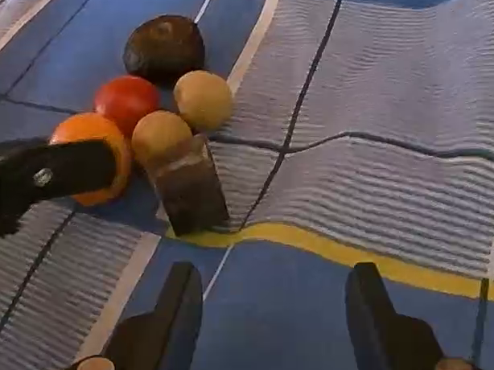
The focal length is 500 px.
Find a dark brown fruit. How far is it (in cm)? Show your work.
Position in the image: (164, 49)
Opposite edges: (126, 70), (199, 33)
Span in the image = sqrt((199 - 126)**2 + (70 - 33)**2) = 82 px
Physical span ~ 4.1 cm
Depth = focal length * physical span / span in the image = 500 * 4.1 / 82 = 25.0 cm
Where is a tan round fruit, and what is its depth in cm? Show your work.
Position in the image: (204, 100)
Opposite edges: (190, 72), (218, 127)
Span in the image = sqrt((218 - 190)**2 + (127 - 72)**2) = 62 px
Physical span ~ 2.7 cm
Depth = focal length * physical span / span in the image = 500 * 2.7 / 62 = 21.8 cm
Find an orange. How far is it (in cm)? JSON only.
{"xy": [88, 125], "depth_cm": 19.2}
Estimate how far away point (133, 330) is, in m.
0.089
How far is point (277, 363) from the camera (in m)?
0.146
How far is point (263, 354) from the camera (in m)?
0.149
